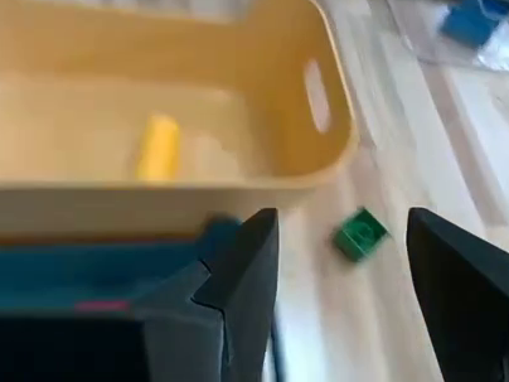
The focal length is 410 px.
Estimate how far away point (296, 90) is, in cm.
32.1
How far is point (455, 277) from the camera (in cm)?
7.7
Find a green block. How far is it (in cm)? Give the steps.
Position in the image: (360, 235)
Opposite edges: (341, 254), (375, 219)
Size in the image = sqrt((375 - 341)^2 + (254 - 219)^2) = 49 px
Real size ≈ 3.9 cm
Distance = focal length * real size / size in the image = 410 * 3.9 / 49 = 32.6 cm
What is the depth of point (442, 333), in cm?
8.3
